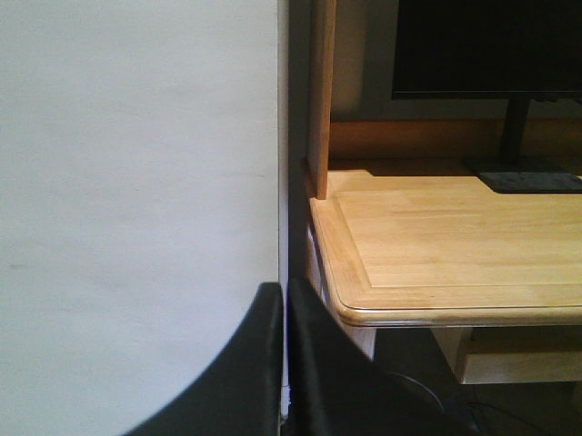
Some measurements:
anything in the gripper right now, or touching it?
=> Nothing visible
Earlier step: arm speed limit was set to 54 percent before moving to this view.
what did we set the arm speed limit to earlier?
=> The arm speed limit was set to 54 percent.
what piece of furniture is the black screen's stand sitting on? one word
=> Desk
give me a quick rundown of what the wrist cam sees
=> A plain white wall or panel fills the left side of the view. On the right is a light wooden surface with a black screen on a stand, with a wooden upright at its left edge. The dark gripper points up from the bottom, and there are some cables in the shadows below.
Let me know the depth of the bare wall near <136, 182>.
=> It's roughly 28 inches from the lens.
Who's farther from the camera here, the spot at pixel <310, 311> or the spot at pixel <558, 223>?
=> The more distant is the spot at pixel <558, 223>.
